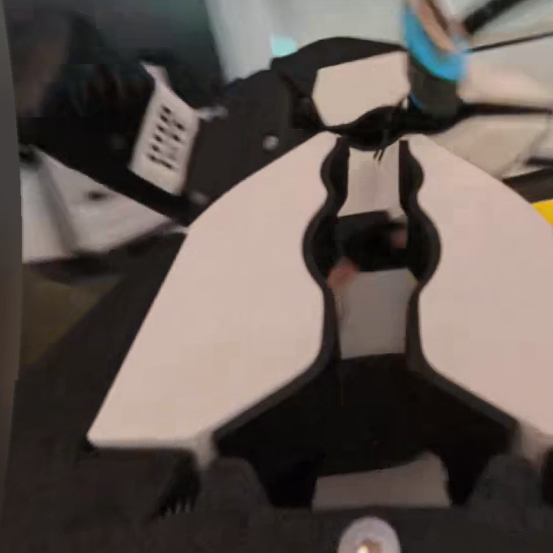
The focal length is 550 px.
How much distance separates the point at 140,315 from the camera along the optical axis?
87 millimetres

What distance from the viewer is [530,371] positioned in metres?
0.070

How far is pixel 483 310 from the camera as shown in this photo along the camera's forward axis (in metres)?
0.078

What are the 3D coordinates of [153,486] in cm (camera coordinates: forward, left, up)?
(6.8, 1.2, -2.1)

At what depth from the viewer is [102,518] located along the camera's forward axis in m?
0.067

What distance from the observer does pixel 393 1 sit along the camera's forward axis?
2570 millimetres

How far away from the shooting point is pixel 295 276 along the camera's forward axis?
89mm

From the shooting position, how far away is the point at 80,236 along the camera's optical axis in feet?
3.025

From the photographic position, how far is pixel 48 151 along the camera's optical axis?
0.190m

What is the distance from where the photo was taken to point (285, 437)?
77mm

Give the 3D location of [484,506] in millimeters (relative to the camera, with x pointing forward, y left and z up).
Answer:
(59, -22, -23)
